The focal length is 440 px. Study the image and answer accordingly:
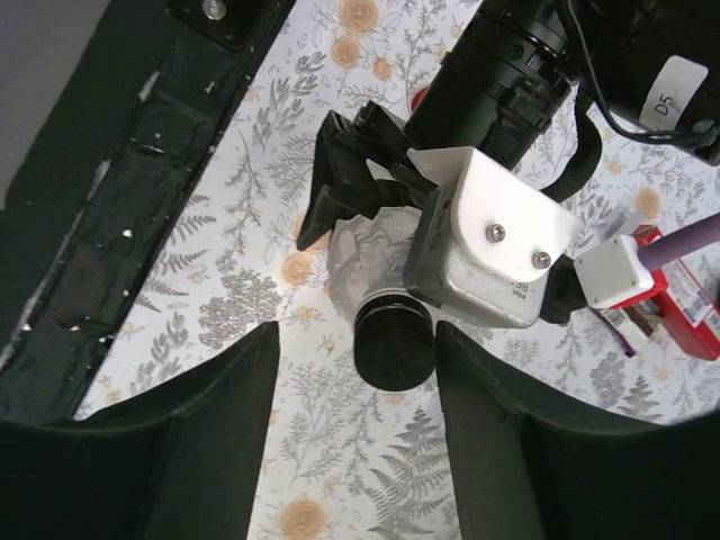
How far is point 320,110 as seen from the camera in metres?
0.421

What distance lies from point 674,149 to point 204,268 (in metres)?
0.570

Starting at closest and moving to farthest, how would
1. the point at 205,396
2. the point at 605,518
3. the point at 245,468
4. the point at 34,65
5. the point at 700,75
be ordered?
the point at 605,518, the point at 205,396, the point at 245,468, the point at 700,75, the point at 34,65

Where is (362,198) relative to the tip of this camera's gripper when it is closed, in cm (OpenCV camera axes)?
(0.2, -5.0, 2.9)

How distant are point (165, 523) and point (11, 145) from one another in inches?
16.19

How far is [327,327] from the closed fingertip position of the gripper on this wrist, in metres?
0.292

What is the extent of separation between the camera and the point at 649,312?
52.9cm

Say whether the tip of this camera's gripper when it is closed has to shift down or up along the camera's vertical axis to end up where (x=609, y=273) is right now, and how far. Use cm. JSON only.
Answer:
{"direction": "up", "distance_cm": 1.9}

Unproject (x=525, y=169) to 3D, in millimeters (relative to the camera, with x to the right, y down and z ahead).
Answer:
(183, -117, 486)

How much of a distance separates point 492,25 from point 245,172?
0.909 feet

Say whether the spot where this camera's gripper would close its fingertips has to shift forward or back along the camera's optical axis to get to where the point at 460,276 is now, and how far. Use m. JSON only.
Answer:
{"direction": "back", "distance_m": 0.019}

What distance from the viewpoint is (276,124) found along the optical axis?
41.1 centimetres

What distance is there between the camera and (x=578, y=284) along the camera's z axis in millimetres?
143

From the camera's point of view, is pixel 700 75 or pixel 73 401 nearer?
pixel 700 75

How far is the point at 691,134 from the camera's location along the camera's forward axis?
151 mm

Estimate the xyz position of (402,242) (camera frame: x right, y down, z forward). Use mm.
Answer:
(16, -13, 173)

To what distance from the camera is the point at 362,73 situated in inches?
16.94

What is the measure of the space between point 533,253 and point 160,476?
0.384 ft

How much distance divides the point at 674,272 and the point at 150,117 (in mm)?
573

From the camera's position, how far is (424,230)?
147mm

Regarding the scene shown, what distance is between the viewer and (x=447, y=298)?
138mm

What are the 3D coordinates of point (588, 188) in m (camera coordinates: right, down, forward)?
(0.266, -0.101, 0.510)

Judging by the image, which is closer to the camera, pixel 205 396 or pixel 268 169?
pixel 205 396

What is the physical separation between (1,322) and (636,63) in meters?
0.461

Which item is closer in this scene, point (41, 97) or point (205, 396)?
point (205, 396)

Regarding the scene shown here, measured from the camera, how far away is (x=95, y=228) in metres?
0.379

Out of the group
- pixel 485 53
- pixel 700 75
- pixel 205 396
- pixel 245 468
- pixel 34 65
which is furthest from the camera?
pixel 34 65
